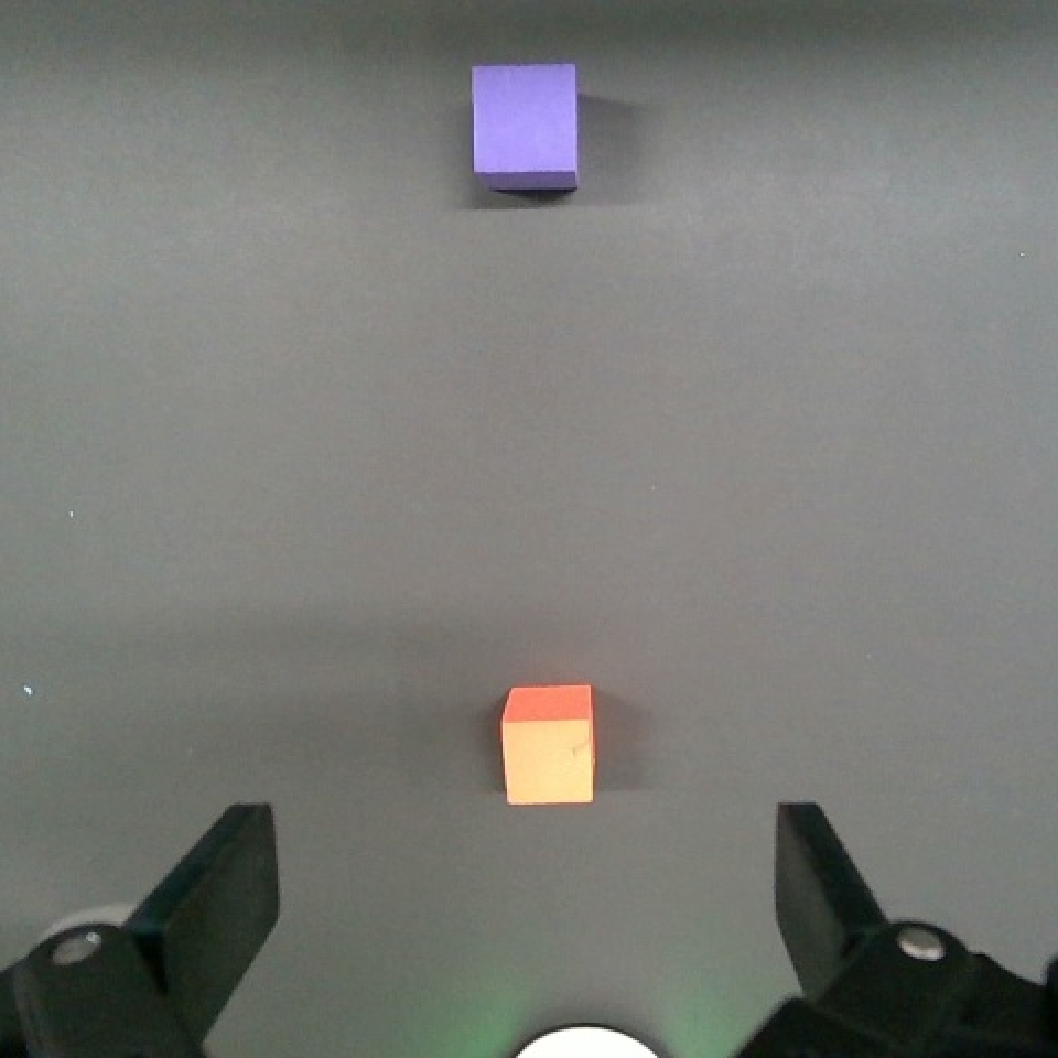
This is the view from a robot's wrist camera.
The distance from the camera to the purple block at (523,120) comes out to 50.2 cm.
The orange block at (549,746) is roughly 6.5 cm across.
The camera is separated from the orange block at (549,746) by 58.7 cm.
